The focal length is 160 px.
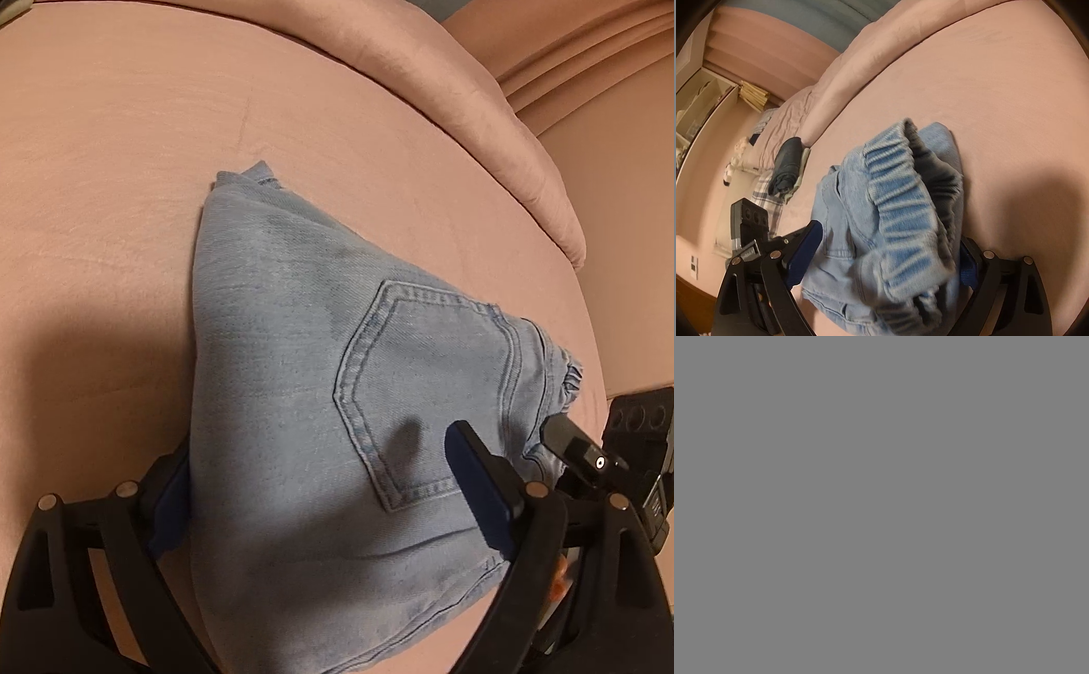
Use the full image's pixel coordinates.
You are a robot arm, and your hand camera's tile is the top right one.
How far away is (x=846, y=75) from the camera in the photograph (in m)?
0.36

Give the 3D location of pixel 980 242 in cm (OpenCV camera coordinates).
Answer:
(5.6, 3.8, 7.3)

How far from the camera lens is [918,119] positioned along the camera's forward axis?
162mm

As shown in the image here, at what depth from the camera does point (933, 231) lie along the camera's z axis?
0.196 feet

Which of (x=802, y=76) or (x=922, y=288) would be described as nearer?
(x=922, y=288)

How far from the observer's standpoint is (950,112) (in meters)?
0.13

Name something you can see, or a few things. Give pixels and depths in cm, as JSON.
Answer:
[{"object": "pants", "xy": [882, 219], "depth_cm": 7.3}]

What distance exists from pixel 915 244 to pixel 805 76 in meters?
1.46

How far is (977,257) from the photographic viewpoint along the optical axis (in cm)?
6.3

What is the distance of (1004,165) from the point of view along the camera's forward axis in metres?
0.08

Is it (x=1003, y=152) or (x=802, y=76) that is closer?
(x=1003, y=152)

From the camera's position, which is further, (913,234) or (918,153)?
(918,153)

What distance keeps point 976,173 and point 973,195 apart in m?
0.01

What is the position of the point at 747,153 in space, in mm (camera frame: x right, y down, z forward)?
(-1096, -185, 938)

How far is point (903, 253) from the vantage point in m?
0.06

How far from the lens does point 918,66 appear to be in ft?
0.70

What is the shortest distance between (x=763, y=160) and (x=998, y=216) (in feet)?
3.57

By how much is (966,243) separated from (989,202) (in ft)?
0.09
